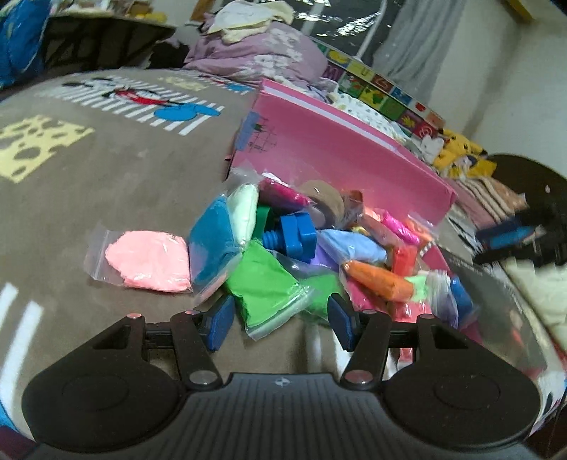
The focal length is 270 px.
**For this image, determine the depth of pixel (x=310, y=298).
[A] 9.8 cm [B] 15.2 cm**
B

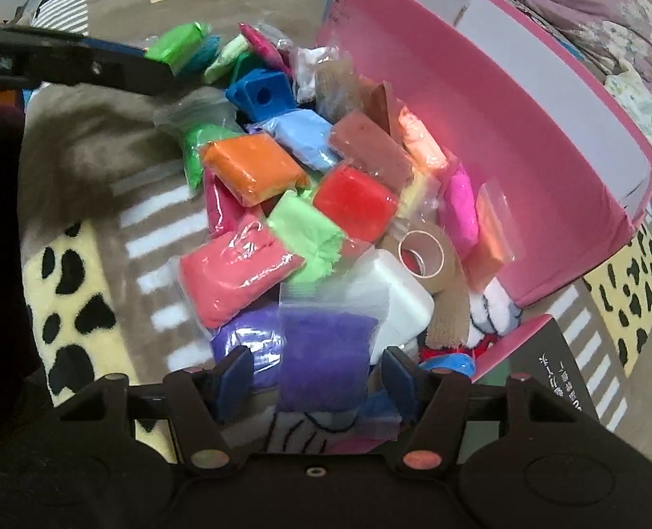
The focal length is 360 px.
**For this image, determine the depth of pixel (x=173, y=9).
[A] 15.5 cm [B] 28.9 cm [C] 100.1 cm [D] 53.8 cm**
B

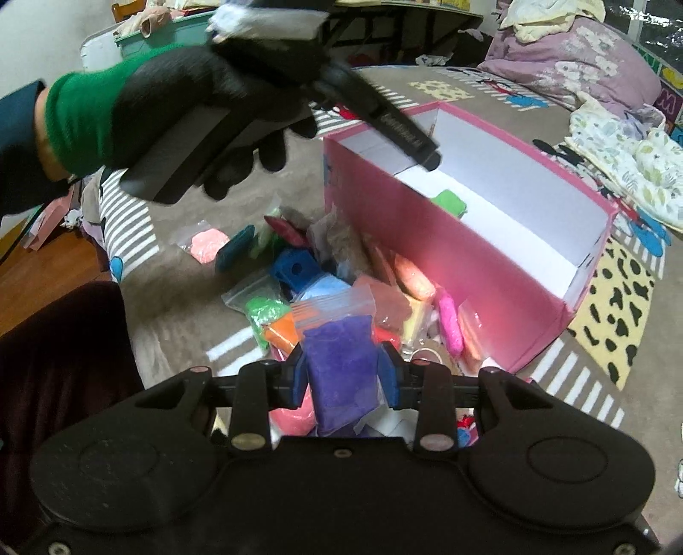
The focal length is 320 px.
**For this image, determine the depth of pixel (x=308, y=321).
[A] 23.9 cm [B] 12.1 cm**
B

